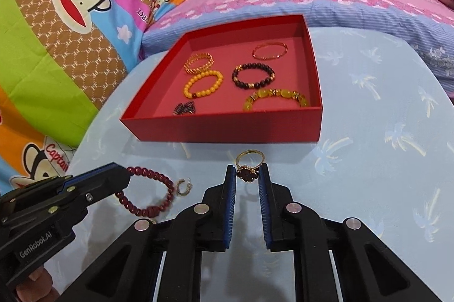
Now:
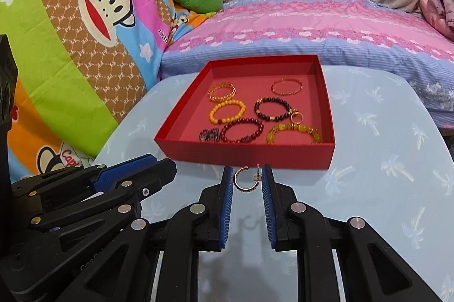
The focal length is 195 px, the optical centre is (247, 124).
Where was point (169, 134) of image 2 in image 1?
[139, 112]
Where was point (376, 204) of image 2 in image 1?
[381, 185]
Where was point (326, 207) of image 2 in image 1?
[316, 190]
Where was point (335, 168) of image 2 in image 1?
[327, 140]
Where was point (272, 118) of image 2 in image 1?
[251, 85]
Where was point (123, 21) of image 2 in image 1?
[98, 6]
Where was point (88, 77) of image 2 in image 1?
[65, 67]
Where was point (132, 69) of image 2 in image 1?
[110, 53]
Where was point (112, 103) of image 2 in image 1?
[91, 90]
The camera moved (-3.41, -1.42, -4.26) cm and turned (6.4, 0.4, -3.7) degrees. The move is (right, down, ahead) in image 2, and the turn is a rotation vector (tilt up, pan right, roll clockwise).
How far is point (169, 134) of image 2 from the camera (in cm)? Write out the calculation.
Same point in image 1: (139, 112)
Lens distortion: too large to triangulate
Depth by eye: about 29.3 cm
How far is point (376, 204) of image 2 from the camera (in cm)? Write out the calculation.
Same point in image 1: (381, 185)
Lens distortion: too large to triangulate
Depth by eye: about 17.9 cm
